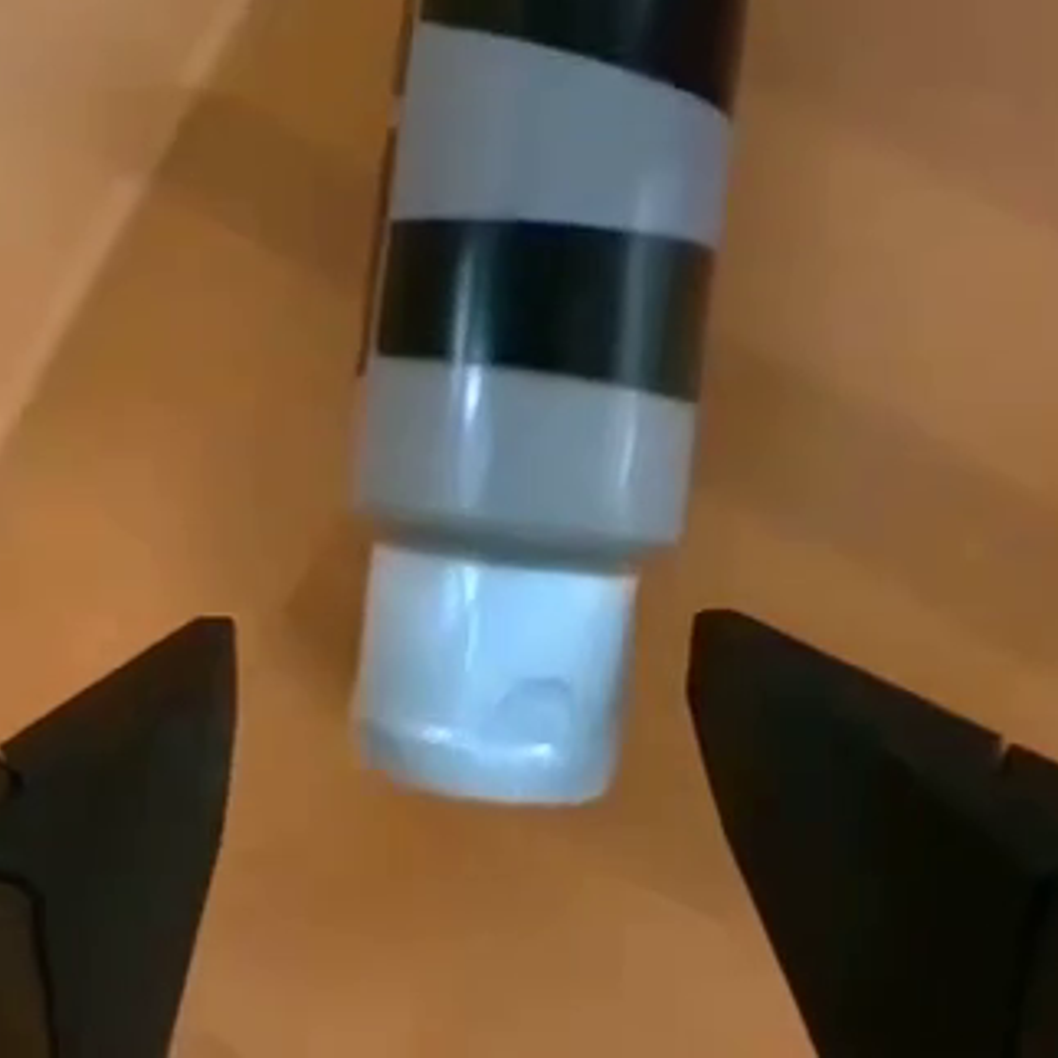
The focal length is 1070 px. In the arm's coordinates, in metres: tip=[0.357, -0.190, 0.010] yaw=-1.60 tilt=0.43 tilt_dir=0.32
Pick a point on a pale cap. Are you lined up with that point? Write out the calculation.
Pale cap: at (496, 676)
Going straight down, the gripper lands at: (485, 650)
Gap right in the picture ≈ 0.002 m
Gap up in the picture ≈ -0.001 m
Picture right, in the arm's axes = (cos(yaw), sin(yaw)) = (cos(-1.60), sin(-1.60)) = (-0.029, -1.000)
Picture up, in the arm's axes = (-sin(yaw), cos(yaw)) = (1.000, -0.029)
Move = gap right × picture right + gap up × picture up = 0.002 × (-0.029, -1.000) + (-0.001) × (1.000, -0.029) = (-0.001, -0.002) m
Target = tip + move = (0.357, -0.190) + (-0.001, -0.002) = (0.356, -0.192) m
Length of the move = √((-0.001)² + (-0.002)²) = 0.002 m
Lined up (within 0.02 m)? 0.002 < 0.02, so yes
